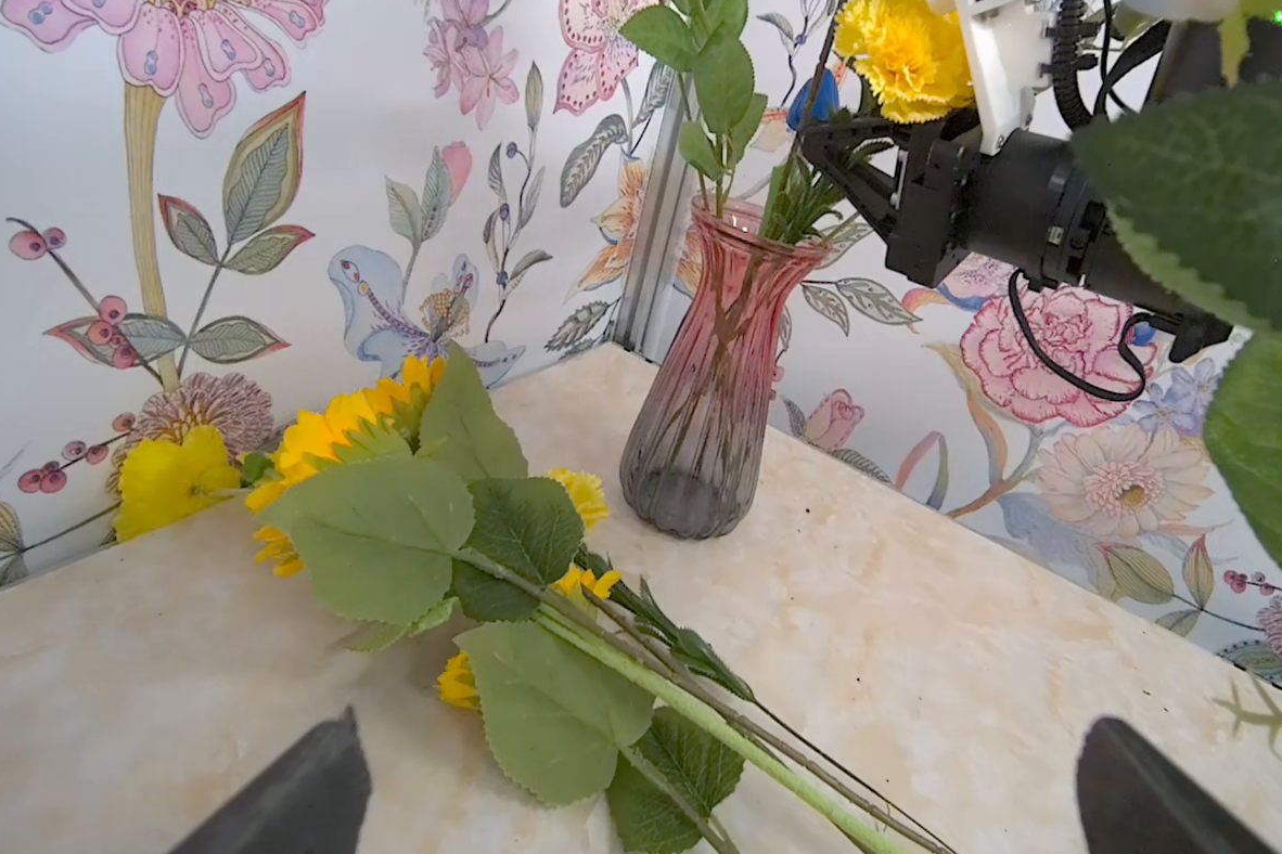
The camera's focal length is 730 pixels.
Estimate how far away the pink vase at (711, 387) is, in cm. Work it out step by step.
Actual size ≈ 21.1 cm
Edge pixels: (668, 532), (759, 231)
Size in pixels = √((759 - 668)² + (532 - 231)²) = 314 px
Depth = focal length × actual size / size in pixels = 730 × 21.1 / 314 = 49.1 cm
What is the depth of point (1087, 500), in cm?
69.6
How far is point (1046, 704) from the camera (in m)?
0.488
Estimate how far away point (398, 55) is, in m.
0.452
